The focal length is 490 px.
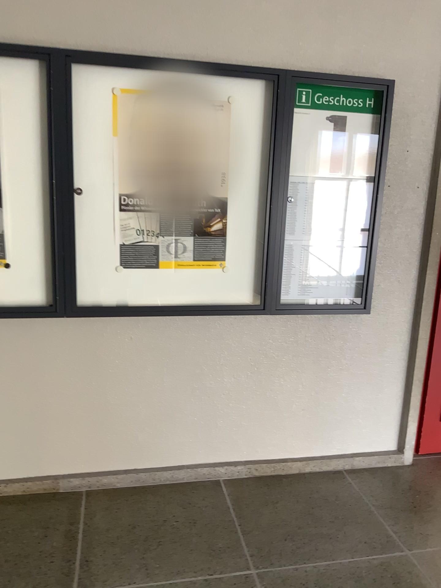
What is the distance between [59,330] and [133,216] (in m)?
0.63

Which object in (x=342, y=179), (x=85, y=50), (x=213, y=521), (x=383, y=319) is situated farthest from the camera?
(x=383, y=319)

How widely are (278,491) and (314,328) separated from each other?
837 millimetres

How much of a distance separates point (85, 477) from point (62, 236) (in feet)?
3.90

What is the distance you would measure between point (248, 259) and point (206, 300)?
284 millimetres

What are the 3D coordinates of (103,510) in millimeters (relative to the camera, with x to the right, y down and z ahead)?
(-544, 1003, 2262)

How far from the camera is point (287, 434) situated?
2.63 metres

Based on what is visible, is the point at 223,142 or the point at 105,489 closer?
the point at 223,142

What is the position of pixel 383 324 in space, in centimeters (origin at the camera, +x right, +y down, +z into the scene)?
(86, 17, 261)

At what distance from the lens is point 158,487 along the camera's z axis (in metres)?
2.45

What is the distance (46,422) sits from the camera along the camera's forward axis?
234cm

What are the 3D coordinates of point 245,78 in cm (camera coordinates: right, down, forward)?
(11, -95, 218)

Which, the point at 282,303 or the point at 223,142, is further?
the point at 282,303

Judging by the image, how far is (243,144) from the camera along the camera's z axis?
2.26 metres

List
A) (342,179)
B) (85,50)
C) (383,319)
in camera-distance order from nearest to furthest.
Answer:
(85,50)
(342,179)
(383,319)

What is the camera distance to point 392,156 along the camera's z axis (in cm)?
242

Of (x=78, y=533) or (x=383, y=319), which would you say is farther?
(x=383, y=319)

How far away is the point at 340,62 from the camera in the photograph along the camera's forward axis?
89.6 inches

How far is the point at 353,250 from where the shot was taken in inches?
97.8

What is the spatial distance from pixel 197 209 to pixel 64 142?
2.09 feet

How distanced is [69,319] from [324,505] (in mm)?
1500

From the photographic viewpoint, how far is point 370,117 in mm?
2354

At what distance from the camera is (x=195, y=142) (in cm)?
221
